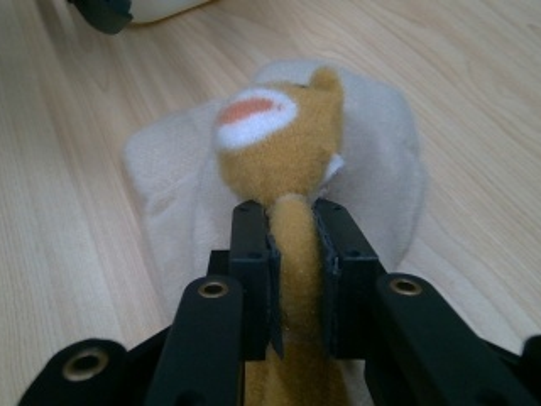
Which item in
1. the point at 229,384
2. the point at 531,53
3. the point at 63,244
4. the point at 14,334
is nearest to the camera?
the point at 229,384

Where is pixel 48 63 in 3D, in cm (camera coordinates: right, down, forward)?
(-17.0, -10.7, 27.2)

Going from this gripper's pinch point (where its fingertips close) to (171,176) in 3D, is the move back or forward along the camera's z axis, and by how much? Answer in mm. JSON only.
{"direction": "forward", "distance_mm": 85}

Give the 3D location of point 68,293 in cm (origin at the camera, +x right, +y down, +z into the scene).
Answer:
(-10.7, 4.8, 18.8)

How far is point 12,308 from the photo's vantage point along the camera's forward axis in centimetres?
18.5

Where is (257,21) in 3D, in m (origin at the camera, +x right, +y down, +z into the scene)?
(-0.010, -0.142, 0.287)

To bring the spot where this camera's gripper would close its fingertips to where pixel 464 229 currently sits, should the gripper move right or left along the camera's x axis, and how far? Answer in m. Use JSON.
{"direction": "right", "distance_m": 0.100}

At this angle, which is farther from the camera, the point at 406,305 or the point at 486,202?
the point at 486,202

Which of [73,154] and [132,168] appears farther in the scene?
[73,154]

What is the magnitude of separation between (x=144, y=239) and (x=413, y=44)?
0.23 m

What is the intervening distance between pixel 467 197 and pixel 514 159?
0.135 ft

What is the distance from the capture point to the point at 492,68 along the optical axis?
25.6cm

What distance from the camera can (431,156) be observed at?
224 mm

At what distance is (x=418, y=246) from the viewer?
0.20 meters

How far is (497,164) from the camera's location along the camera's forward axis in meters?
0.22

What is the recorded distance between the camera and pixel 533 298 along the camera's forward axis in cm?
18.4

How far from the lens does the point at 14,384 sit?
168mm

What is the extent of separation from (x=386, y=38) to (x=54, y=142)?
0.804 ft

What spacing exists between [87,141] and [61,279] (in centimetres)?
9.4

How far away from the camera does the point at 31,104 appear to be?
0.25m

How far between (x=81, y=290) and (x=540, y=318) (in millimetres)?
228

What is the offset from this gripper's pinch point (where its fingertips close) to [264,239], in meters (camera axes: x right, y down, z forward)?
(-0.005, 0.002, -0.027)

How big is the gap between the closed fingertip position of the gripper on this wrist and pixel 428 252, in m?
0.12

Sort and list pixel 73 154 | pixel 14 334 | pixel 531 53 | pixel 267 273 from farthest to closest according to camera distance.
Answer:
pixel 531 53
pixel 73 154
pixel 14 334
pixel 267 273

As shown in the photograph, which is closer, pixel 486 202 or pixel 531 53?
pixel 486 202

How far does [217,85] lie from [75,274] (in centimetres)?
15.2

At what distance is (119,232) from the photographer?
204mm
